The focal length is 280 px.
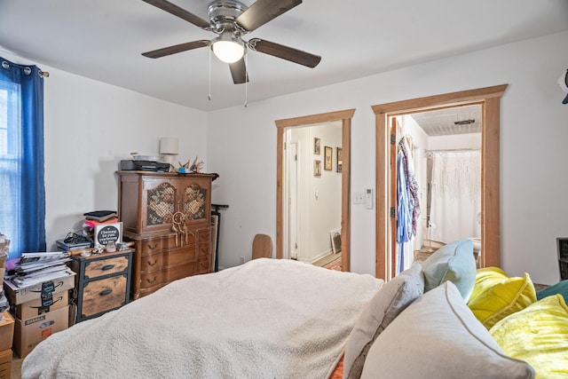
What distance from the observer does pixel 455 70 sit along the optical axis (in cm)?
233

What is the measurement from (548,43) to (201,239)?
3.74m

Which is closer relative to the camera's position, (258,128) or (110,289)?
(110,289)

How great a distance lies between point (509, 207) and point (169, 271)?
3.32 meters

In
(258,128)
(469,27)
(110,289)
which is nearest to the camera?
(469,27)

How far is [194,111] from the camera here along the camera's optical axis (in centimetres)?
400

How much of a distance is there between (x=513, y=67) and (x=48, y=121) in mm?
4018

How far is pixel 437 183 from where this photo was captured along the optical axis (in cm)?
557

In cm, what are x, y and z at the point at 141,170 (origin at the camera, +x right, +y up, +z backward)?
(-152, 20, -295)

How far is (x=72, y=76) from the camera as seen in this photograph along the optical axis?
276 centimetres

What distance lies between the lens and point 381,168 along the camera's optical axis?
8.82 ft

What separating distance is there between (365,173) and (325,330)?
1.85m

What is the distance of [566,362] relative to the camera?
655 millimetres

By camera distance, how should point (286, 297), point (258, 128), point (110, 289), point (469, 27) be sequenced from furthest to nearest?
point (258, 128), point (110, 289), point (469, 27), point (286, 297)

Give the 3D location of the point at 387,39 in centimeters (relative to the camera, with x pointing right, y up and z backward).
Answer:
(77, 112, -205)

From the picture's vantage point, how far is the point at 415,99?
2.51m

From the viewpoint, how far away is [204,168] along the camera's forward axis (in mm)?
4129

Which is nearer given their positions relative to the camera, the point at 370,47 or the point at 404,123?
the point at 370,47

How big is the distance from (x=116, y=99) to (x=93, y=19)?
147 centimetres

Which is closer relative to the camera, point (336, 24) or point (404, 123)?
point (336, 24)

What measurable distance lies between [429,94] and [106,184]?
3405 mm

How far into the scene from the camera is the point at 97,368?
101 centimetres

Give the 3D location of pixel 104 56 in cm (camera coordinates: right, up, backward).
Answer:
(-153, 114, -236)
